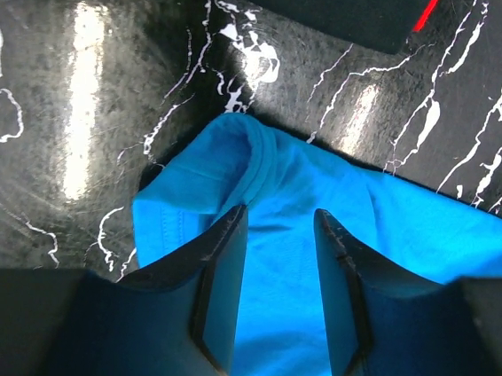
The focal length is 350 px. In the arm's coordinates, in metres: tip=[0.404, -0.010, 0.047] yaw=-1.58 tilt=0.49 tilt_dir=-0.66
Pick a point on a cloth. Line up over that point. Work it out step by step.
Cloth: pixel (241, 160)
Where the gripper would land: (271, 200)
Offset right in the image ≈ -0.012 m
Offset up in the image ≈ 0.021 m
Image right, in the arm's axes = (cos(yaw), sin(yaw)) = (cos(-1.58), sin(-1.58)) = (-0.009, -1.000)
Image up, in the arm's axes = (-sin(yaw), cos(yaw)) = (1.000, -0.009)
Move = offset right · image right + offset up · image up = -0.012 · (-0.009, -1.000) + 0.021 · (1.000, -0.009) = (0.021, 0.012) m
New position = tip + move = (0.404, -0.010) + (0.021, 0.012) = (0.425, 0.002) m
Distance to move = √(0.021² + 0.012²) = 0.024 m
Lined up to begin with (within 0.02 m)? 0.024 ≥ 0.02, so no
